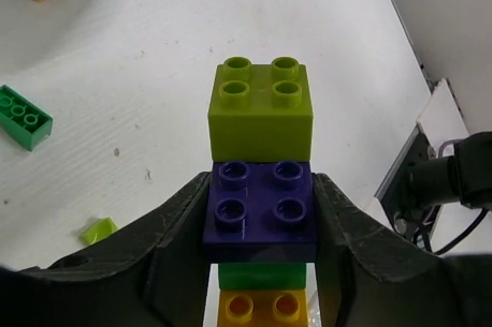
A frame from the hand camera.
For the lime brick near (x=261, y=102) to reach the location of the purple brick near (x=259, y=208), what distances along the camera's left/right, up/down and forward/back are needed? Use centimeters.

0.0 centimeters left; 3.1 centimeters down; 1.2 centimeters back.

The yellow brick near (x=262, y=324) stays where it is. Does the flat green brick near (x=16, y=115) need to be moved left or right to reach it?

Right.

Which direction on screen, down or up, brings the flat green brick near (x=16, y=115) to the yellow brick near (x=262, y=324)?

Down.

To be at the purple brick near (x=259, y=208), must the flat green brick near (x=16, y=115) go farther from the camera or closer to it?

Closer.

Is the lime brick near (x=261, y=102) wider than 2 centimeters across? (yes/no)

Yes.

Does sliding the yellow brick near (x=262, y=324) across to the flat green brick near (x=16, y=115) bring it closer to the camera or take it farther from the camera?

Farther.

